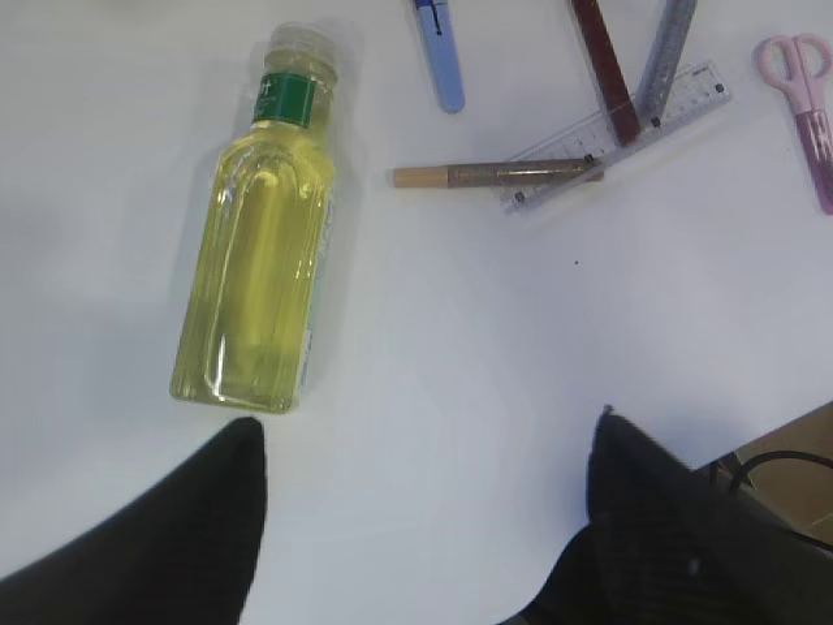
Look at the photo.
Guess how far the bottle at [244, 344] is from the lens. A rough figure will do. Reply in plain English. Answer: The z-distance from the camera to the bottle at [244, 344] is 31 cm.
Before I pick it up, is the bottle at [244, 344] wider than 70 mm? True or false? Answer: false
